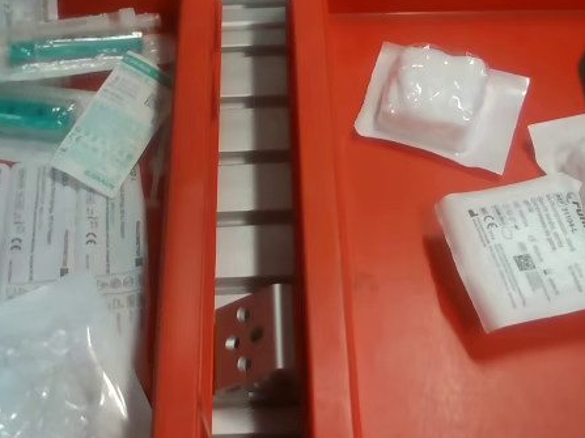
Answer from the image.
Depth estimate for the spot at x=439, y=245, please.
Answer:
421mm
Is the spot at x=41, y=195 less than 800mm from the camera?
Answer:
yes
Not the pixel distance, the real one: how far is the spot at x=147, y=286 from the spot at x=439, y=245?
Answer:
152mm
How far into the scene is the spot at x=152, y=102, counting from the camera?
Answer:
443mm
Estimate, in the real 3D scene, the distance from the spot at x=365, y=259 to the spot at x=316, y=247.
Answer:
86mm
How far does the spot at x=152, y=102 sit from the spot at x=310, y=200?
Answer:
142mm
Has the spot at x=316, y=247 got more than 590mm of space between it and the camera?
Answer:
no
